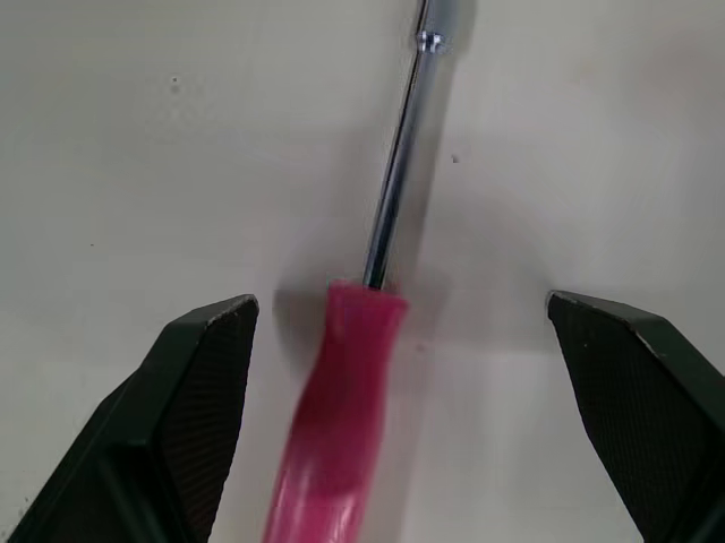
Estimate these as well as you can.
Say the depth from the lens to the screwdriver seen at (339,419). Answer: It's roughly 91 mm from the lens.
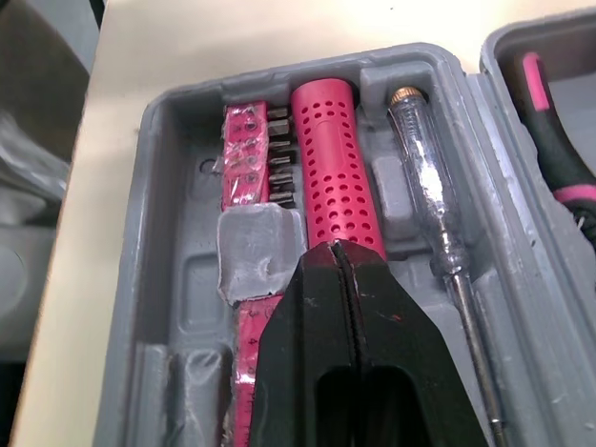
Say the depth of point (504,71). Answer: It's roughly 126 mm from the lens.
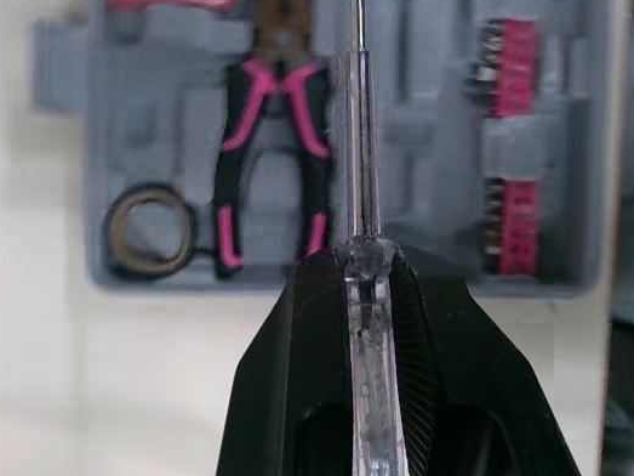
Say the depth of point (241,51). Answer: It's roughly 229 mm from the lens.
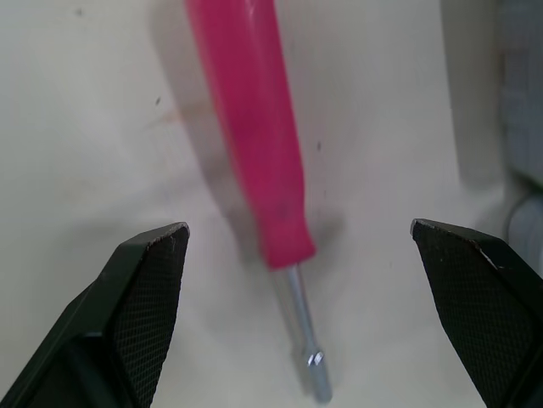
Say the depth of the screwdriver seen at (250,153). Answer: It's roughly 89 mm from the lens.
